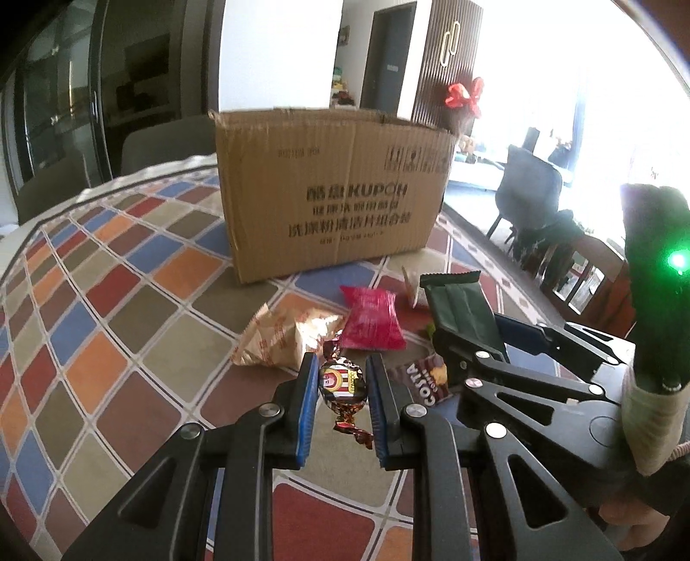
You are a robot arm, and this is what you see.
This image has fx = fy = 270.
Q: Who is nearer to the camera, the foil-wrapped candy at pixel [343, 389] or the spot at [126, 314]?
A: Pretty sure it's the foil-wrapped candy at pixel [343, 389].
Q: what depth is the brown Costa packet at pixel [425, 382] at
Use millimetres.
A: It's 193 mm away.
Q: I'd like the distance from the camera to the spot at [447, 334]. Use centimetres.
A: 15.1 cm or so.
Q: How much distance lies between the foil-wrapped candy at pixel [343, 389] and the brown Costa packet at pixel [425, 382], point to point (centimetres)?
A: It comes to 10.9 cm.
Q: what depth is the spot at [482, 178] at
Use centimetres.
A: I'd say 244.7 cm.
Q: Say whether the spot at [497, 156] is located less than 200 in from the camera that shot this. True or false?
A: true
